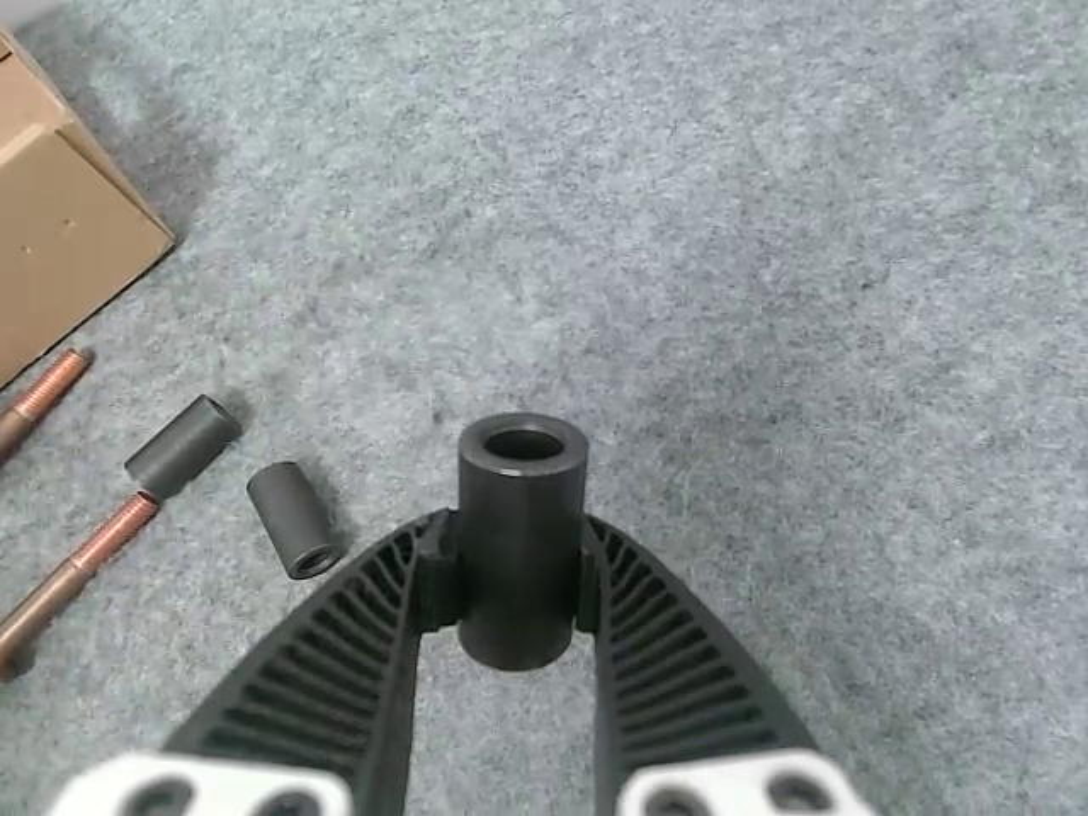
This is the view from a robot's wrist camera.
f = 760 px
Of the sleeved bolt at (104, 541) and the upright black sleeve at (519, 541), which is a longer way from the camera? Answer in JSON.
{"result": "sleeved bolt"}
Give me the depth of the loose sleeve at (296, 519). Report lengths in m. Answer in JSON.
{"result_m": 0.235}
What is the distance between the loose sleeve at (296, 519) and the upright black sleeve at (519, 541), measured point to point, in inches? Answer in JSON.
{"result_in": 5.6}
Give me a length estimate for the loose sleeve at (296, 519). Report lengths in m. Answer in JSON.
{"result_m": 0.037}
